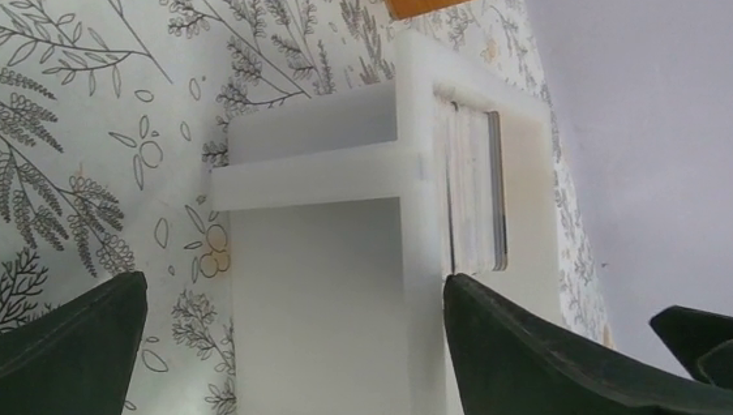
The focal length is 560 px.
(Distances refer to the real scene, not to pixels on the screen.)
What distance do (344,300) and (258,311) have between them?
37mm

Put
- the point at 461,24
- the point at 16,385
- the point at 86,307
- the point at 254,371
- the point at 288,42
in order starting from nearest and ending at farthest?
1. the point at 16,385
2. the point at 86,307
3. the point at 254,371
4. the point at 288,42
5. the point at 461,24

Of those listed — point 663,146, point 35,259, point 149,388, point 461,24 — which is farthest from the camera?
point 663,146

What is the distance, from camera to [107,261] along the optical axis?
0.490 ft

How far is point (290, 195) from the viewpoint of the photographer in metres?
0.158

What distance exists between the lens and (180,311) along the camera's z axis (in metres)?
0.170

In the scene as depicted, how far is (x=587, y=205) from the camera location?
649mm

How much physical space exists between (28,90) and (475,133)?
127 mm

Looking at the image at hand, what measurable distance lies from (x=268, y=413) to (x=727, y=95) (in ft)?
1.676

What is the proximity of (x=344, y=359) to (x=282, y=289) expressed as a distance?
0.031 m

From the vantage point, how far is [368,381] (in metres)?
0.153

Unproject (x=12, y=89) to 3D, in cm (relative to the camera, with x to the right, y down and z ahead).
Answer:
(-8.8, -2.9, 13.0)

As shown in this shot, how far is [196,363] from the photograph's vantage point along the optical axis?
0.174m

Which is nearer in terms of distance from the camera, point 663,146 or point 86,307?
point 86,307

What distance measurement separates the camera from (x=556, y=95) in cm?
57.4

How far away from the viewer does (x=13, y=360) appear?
81mm

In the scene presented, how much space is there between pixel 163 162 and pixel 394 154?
0.242 feet

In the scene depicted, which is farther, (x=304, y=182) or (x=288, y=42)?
(x=288, y=42)

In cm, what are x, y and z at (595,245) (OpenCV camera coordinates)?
(26.1, 4.5, 67.8)

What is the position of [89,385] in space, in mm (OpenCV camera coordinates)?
(-55, 36, 105)

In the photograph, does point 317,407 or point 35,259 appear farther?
point 317,407

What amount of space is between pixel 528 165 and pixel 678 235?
1.640ft

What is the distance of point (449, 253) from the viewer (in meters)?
0.158
